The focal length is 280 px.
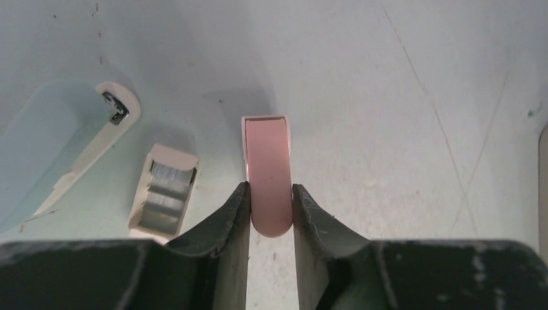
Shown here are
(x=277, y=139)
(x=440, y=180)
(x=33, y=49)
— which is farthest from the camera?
(x=440, y=180)

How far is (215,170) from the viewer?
192mm

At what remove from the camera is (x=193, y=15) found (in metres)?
0.17

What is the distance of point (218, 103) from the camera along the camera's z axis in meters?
0.18

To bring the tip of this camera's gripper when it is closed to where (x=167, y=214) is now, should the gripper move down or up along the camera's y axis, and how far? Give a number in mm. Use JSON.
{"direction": "down", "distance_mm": 22}

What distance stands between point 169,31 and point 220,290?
0.17m

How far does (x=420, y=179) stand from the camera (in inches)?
8.03

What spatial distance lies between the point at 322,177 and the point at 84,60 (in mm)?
174

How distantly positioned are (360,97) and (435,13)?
0.07 meters

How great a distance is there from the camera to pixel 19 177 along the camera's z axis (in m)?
0.14

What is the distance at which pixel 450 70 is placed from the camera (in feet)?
0.63

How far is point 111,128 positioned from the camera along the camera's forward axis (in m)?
0.18

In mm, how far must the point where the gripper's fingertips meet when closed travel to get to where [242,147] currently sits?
52

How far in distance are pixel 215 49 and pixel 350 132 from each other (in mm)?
107

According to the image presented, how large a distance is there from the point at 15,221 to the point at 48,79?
8.8cm

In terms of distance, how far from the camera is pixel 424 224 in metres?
0.21

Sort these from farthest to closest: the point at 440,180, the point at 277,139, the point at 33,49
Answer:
the point at 440,180, the point at 33,49, the point at 277,139

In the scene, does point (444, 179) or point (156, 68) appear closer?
point (156, 68)

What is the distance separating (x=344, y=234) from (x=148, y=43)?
168 millimetres

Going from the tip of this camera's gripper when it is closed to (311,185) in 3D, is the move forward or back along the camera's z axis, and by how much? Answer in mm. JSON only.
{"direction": "forward", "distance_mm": 49}

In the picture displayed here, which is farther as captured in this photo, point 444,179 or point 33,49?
point 444,179

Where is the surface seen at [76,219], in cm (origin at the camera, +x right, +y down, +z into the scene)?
(-13.8, 4.4, 19.1)

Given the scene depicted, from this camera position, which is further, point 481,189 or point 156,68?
point 481,189

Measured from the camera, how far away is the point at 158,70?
0.587ft

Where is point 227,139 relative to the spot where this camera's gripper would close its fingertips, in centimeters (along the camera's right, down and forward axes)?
(-3.1, -2.9, 4.0)

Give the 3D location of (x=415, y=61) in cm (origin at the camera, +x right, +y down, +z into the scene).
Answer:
(9.6, -6.5, 18.9)

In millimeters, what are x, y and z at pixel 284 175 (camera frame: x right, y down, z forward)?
(4, 10, 137)
